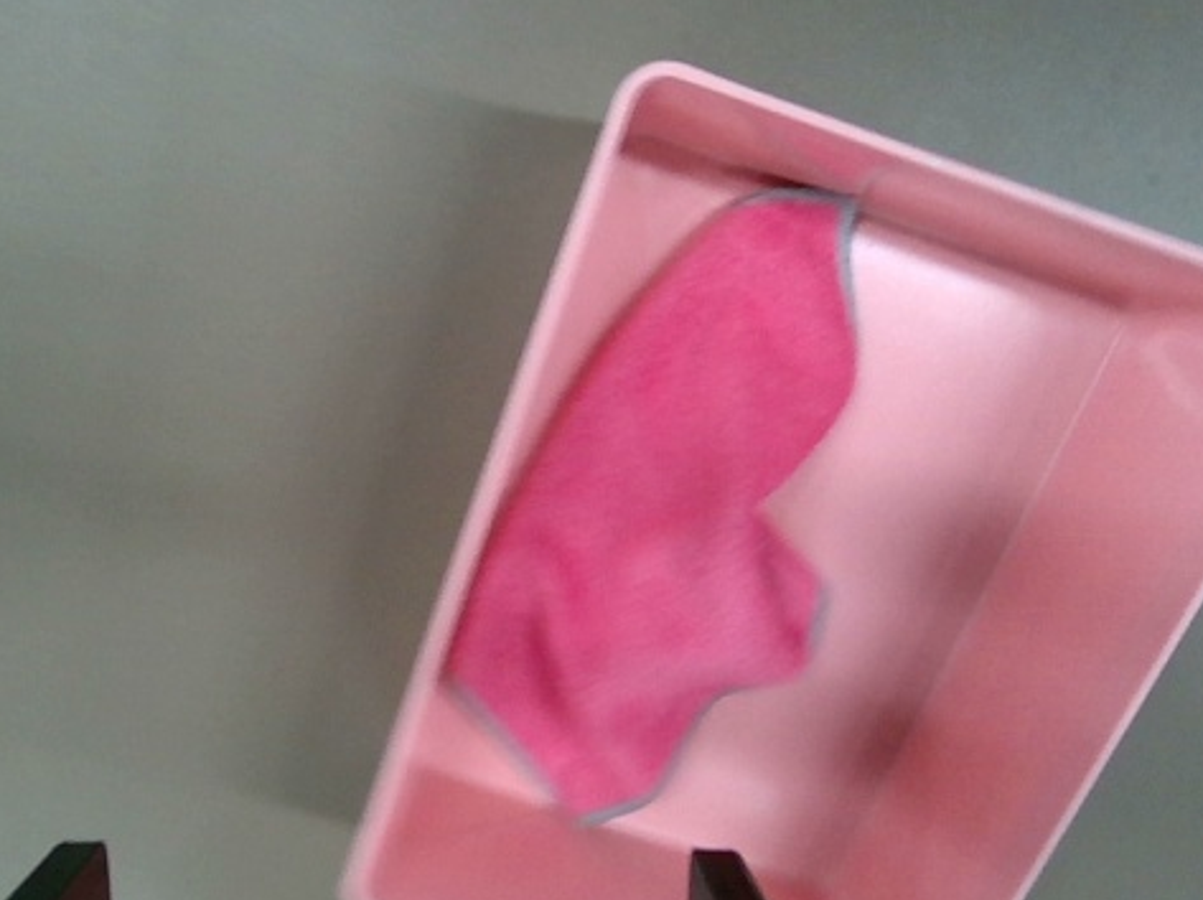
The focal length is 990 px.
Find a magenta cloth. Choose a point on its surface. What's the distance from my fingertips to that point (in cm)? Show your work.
Where the fingertips would meet: at (409, 870), depth ≈ 16.4 cm
Magenta cloth: at (672, 537), depth ≈ 43.0 cm
Ahead = object depth - fingertip depth = 43.0 - 16.4 = 26.6 cm
Right of the fingertips ≈ 9.7 cm
Down from the fingertips ≈ -4.9 cm
Straight-line distance = sqrt(ahead^2 + right^2 + down^2) = sqrt(26.6^2 + 9.7^2 + (-4.9)^2) = 28.7 cm
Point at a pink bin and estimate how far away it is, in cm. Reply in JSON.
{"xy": [1077, 662], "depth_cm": 36.6}
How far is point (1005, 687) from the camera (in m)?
0.392
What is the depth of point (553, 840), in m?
0.464
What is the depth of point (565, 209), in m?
0.399
